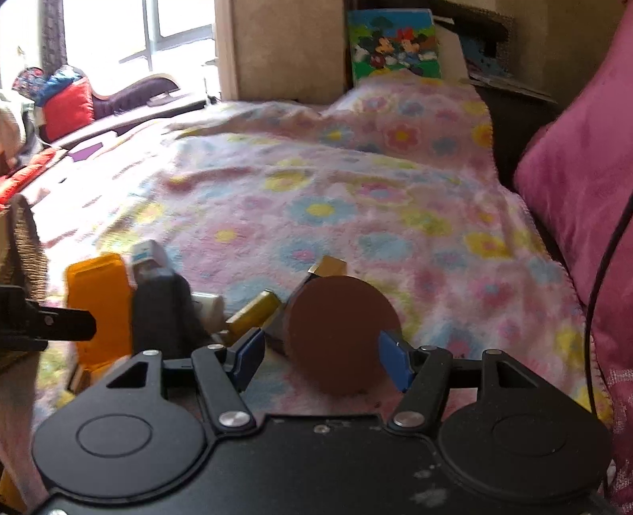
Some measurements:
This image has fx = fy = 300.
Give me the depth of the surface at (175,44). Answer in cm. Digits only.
142.0
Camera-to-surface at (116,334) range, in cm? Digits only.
17.5
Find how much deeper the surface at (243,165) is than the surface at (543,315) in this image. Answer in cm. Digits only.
19.1
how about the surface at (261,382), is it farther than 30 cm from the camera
No
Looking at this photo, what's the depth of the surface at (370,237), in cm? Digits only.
25.6
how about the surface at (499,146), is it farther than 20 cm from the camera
Yes
